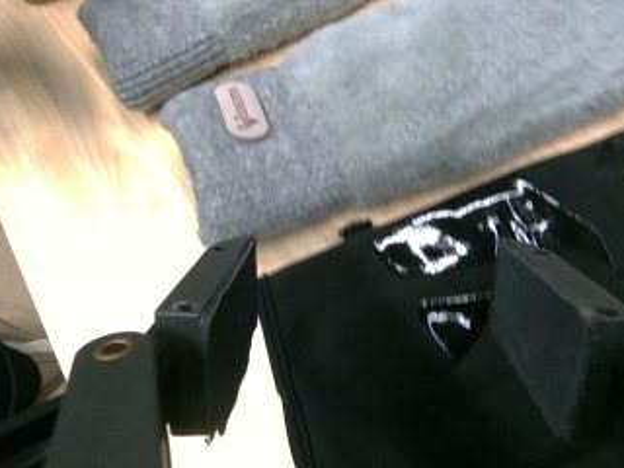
(1) how far the surface at (506, 316) from the surface at (593, 309)
(A) 1.0 inches
(B) 1.7 inches
Solution: (A)
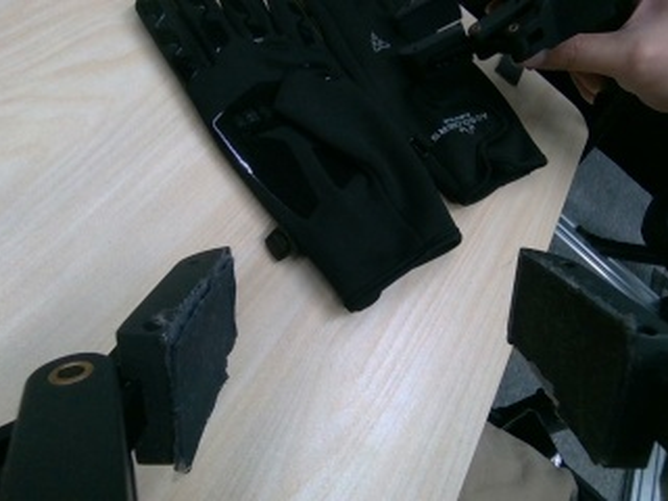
(2) how far the surface at (57, 168) from the surface at (122, 474)
(A) 6.9 inches
(B) 3.6 inches
Solution: (A)
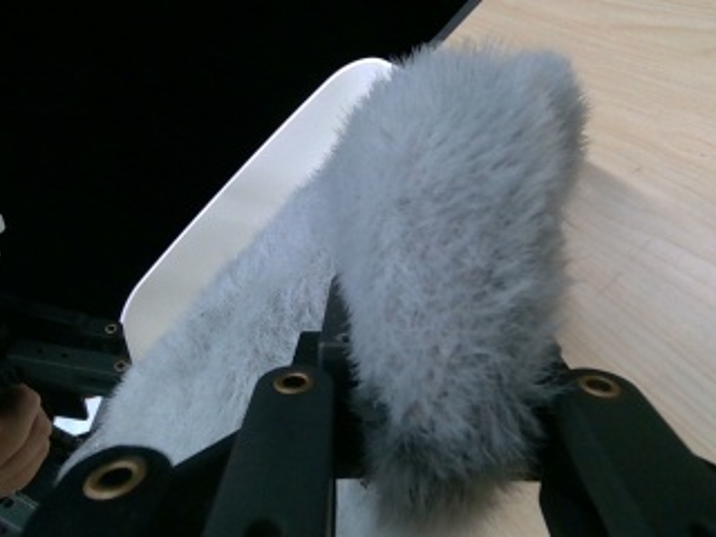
(3) how far the surface at (164, 276) from the surface at (688, 124)
(A) 7.5 inches
(B) 14.7 inches
(C) 20.5 inches
(D) 10.4 inches
Solution: (B)
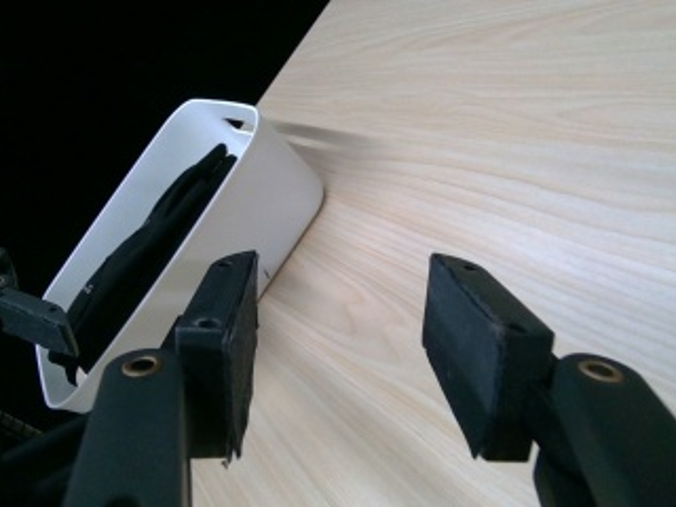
(4) how far the surface at (626, 248) from the surface at (366, 374)
(A) 1.6 inches
(B) 6.1 inches
(C) 0.8 inches
(D) 3.1 inches
Solution: (B)
